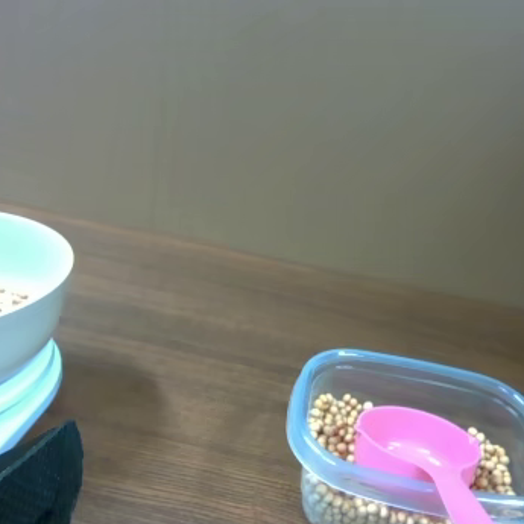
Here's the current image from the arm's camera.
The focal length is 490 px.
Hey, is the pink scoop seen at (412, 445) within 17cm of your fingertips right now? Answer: no
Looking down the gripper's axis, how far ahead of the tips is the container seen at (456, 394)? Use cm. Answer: about 21cm
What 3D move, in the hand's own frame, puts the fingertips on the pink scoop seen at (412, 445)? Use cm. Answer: right by 6cm, down by 16cm and forward by 17cm
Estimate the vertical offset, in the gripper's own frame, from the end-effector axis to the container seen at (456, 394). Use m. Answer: down by 0.15m
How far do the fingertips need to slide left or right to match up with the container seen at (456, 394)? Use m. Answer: right by 0.09m
